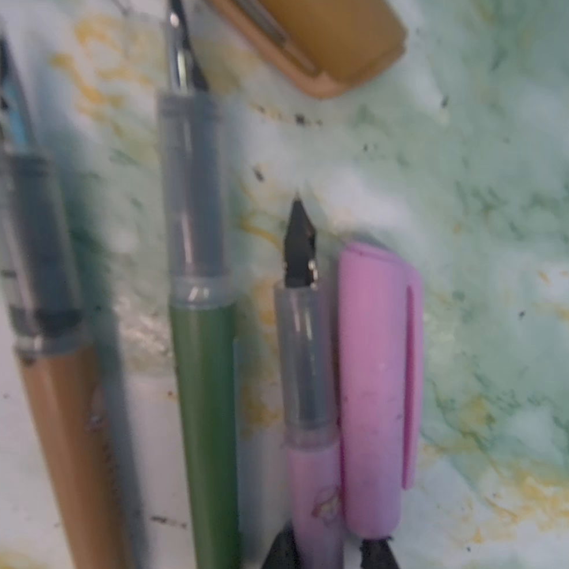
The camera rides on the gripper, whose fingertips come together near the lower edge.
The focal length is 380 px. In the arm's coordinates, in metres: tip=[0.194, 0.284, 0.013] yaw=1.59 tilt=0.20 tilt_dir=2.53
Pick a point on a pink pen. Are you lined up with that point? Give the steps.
Pink pen: at (315, 484)
Where the gripper would land: (323, 550)
Offset right in the image ≈ -0.003 m
Offset up in the image ≈ 0.024 m
Image right, in the arm's axes = (cos(yaw), sin(yaw)) = (cos(1.59), sin(1.59)) = (-0.019, 1.000)
Image up, in the arm's axes = (-sin(yaw), cos(yaw)) = (-1.000, -0.019)
Move = offset right × image right + offset up × image up = -0.003 × (-0.019, 1.000) + 0.024 × (-1.000, -0.019) = (-0.024, -0.003) m
Target = tip + move = (0.194, 0.284) + (-0.024, -0.003) = (0.170, 0.281) m
Length of the move = √((-0.024)² + (-0.003)²) = 0.024 m
Lined up (within 0.02 m)? 0.024 ≥ 0.02, so no
